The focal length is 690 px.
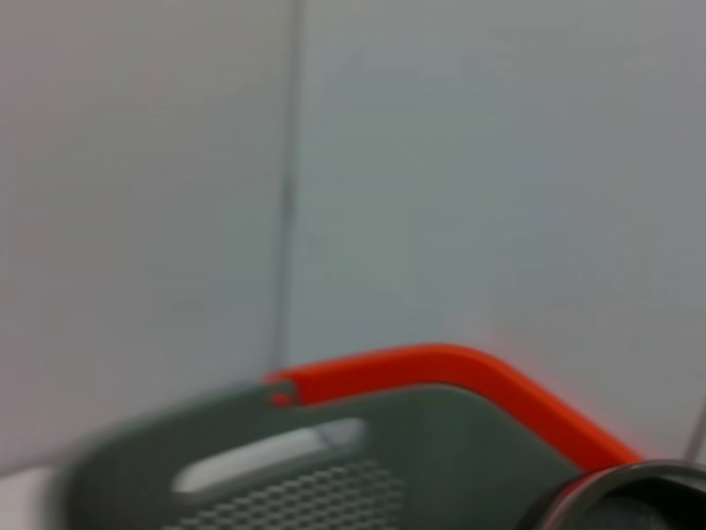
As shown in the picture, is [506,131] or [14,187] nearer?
[506,131]

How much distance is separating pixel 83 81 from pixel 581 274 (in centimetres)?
34.6

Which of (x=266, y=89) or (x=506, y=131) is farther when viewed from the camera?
(x=266, y=89)

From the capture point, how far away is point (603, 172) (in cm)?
34.3

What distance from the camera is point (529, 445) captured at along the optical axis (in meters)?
0.389

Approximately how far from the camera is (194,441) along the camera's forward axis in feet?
1.143

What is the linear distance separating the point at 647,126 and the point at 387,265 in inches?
8.96

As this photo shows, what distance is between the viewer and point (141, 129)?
0.502 meters

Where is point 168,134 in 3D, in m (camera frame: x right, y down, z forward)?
(-0.136, -0.096, 0.512)

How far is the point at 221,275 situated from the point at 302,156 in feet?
0.402

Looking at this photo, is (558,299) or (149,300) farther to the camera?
(149,300)

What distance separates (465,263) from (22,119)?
30.8cm

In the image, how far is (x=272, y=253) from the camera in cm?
59.7

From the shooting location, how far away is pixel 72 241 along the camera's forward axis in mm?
515

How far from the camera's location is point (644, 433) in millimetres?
345

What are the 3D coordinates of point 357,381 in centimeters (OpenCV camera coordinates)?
(0.3, 6.8, 39.9)

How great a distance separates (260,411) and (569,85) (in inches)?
9.15

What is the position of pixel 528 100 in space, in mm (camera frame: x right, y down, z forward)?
(95, -89, 375)

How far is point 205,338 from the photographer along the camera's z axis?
606 mm

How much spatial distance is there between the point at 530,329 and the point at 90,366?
0.362 meters

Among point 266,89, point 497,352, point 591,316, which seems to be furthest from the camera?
point 266,89

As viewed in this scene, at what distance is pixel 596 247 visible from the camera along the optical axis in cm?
35.2

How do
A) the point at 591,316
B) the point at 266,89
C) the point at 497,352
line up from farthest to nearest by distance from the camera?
the point at 266,89 > the point at 497,352 > the point at 591,316
